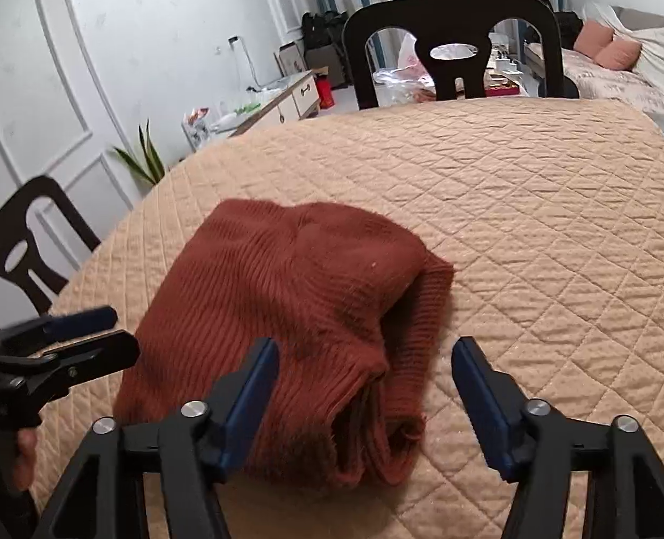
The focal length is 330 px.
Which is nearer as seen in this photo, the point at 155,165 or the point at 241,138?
the point at 241,138

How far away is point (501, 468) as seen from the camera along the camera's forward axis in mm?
60

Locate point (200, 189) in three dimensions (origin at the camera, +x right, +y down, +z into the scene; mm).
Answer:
(-192, -113, 439)

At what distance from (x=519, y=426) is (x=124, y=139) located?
74.07 inches

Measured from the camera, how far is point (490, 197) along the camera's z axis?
9.53 inches

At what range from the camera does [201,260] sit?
20.9 centimetres

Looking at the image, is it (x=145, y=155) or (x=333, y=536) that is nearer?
(x=333, y=536)

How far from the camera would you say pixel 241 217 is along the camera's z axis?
0.253 meters

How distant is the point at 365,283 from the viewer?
14.9 cm

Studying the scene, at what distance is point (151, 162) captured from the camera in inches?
58.45

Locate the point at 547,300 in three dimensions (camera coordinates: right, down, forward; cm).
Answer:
(12.5, 1.9, 16.3)

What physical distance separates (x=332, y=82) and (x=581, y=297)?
3817mm

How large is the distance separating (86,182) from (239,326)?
1.595 meters

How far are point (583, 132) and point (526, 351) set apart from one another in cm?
30.4

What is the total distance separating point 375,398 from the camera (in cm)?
12.3

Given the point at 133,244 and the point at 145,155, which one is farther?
the point at 145,155

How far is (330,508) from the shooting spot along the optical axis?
126 mm
